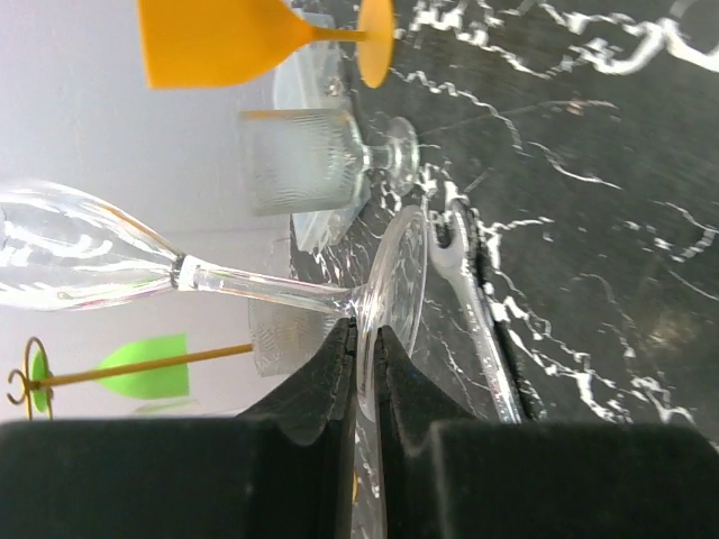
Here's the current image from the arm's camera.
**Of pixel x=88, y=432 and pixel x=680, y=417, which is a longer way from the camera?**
pixel x=680, y=417

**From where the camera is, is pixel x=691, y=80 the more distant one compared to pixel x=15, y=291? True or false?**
false

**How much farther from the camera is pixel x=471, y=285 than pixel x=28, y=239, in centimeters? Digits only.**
9.0

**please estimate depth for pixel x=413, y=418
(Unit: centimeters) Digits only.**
7.6

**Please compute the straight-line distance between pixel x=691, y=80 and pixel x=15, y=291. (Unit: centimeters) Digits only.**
24.8

